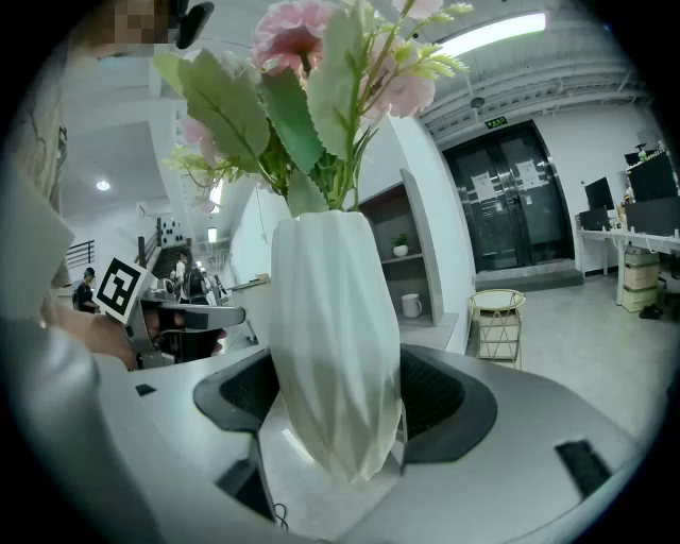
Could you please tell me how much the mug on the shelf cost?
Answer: I'm afraid the photo can't tell me what the mug cost.
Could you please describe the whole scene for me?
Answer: A white vase holding pink flowers and green leaves stands in the foreground, between the dark pads of a gripper. Behind it is a bright indoor space with shelves holding a mug and a small plant, dark double doors, and a desk with monitors on the right. On the left, a few people can be seen in the background near a staircase.
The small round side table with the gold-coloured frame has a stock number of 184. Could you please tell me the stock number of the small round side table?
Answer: It is 184.
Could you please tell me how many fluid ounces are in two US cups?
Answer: Two US cups contain 16 US fluid ounces.
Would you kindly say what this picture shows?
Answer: It shows a wide-angle view of a white vase of pink flowers held or framed by a gripper in an office-like room.
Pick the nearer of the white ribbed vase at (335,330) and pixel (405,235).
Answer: the white ribbed vase at (335,330)
